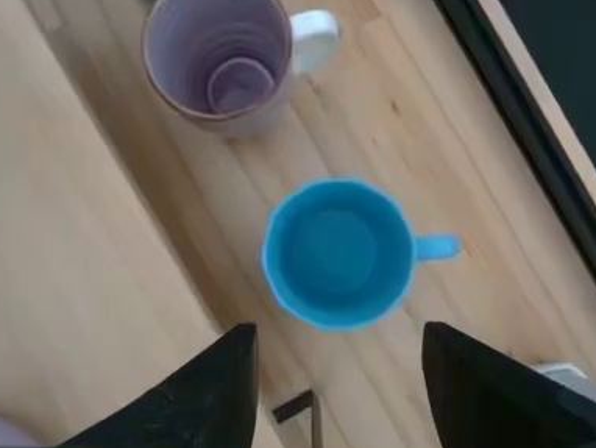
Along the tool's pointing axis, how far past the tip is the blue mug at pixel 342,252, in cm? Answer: 26.2 cm
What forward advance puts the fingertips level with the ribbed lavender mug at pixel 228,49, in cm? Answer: 29.1 cm
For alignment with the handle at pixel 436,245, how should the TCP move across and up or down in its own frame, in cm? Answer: right 7.0 cm; down 4.6 cm
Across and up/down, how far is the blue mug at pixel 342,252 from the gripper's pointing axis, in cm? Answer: right 2.1 cm; down 7.8 cm
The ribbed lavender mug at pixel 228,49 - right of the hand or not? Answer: no
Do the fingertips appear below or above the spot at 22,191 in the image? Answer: below
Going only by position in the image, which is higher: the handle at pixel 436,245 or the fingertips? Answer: the handle at pixel 436,245
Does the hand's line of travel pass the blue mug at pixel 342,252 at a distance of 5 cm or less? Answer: no
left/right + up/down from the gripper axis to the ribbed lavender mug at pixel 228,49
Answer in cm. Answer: left 6.1 cm; up 6.4 cm
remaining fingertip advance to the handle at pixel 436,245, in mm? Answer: 189 mm
